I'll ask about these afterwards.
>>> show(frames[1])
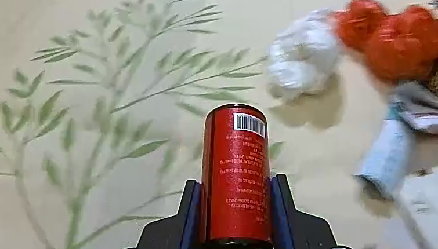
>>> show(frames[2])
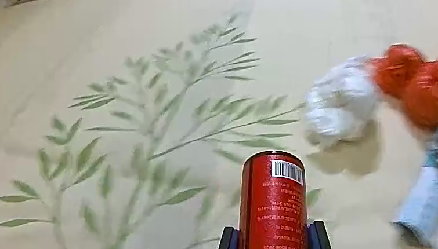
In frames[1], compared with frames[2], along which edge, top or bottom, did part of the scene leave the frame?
Top
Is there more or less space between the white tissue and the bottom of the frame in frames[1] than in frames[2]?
More
